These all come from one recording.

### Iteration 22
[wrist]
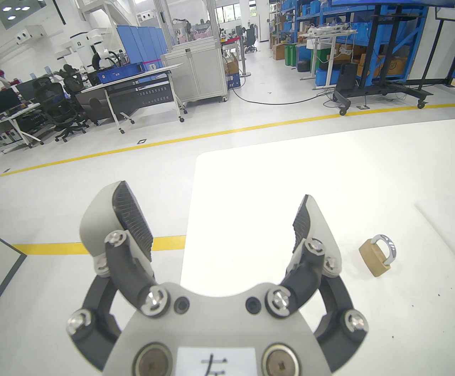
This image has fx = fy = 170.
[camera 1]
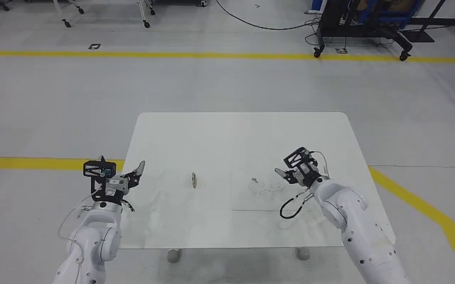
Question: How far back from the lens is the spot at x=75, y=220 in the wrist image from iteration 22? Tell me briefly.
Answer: Its depth is about 1500 millimeters.

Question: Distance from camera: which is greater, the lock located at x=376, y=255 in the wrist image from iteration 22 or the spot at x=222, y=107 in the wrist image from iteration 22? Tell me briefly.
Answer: The spot at x=222, y=107 in the wrist image from iteration 22 sits farther back.


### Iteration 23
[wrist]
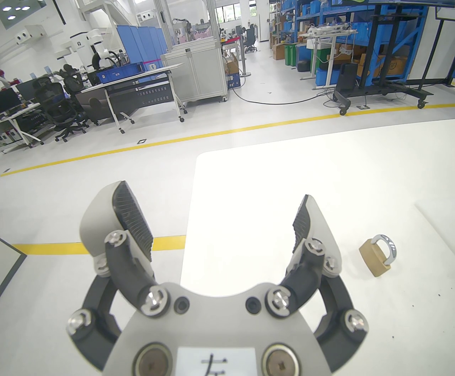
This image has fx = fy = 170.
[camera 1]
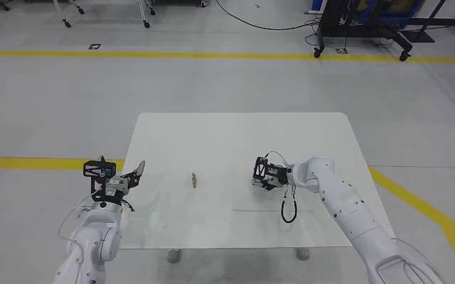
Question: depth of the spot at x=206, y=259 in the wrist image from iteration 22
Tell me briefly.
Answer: 294 millimeters from the camera.

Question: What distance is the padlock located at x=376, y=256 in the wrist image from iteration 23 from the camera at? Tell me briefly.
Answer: It's roughly 222 millimeters from the lens.

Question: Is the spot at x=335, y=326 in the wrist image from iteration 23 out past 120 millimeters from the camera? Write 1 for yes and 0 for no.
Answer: 0

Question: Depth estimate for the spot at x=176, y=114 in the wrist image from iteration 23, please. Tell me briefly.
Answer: 3028 millimeters from the camera.

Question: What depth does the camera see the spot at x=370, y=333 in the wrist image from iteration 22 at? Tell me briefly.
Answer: The camera is 188 millimeters from the spot at x=370, y=333 in the wrist image from iteration 22.

